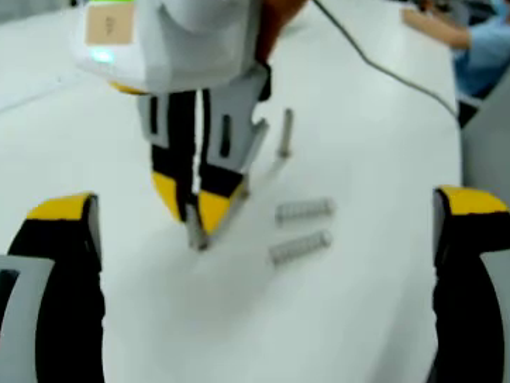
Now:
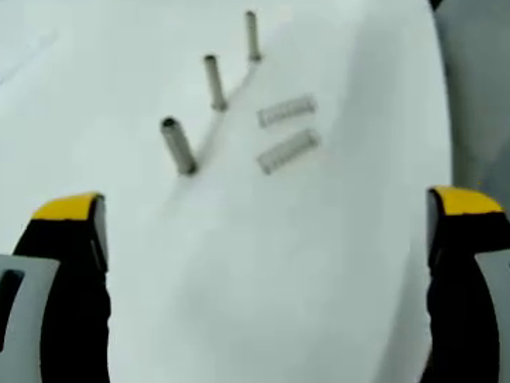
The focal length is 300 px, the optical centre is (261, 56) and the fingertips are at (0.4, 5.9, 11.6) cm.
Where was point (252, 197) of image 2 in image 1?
[257, 287]
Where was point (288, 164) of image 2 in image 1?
[297, 260]
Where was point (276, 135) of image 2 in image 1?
[291, 232]
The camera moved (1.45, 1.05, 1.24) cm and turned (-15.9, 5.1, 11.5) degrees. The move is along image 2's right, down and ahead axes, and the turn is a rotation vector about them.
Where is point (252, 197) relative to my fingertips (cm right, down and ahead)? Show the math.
Match in image 1: (257, 287)
Lens distortion: too large to triangulate
Depth: about 20.2 cm
Right of the camera: about -0.6 cm
Down from the camera: about 10.4 cm
From the fingertips = (right, down, depth) - fingertips = (-0.6, 10.4, 20.2) - (0.4, 5.9, 11.6) = (-1.0, 4.5, 8.6) cm
Would the fingertips close on that exact spot? no
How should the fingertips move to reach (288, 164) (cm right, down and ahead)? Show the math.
Match in image 1: (297, 260)
Lens distortion: too large to triangulate
Depth: about 22.4 cm
Right of the camera: about 2.1 cm
Down from the camera: about 8.5 cm
From the fingertips = (right, down, depth) - fingertips = (2.1, 8.5, 22.4) - (0.4, 5.9, 11.6) = (1.7, 2.6, 10.8) cm
Would the fingertips close on that exact spot? no
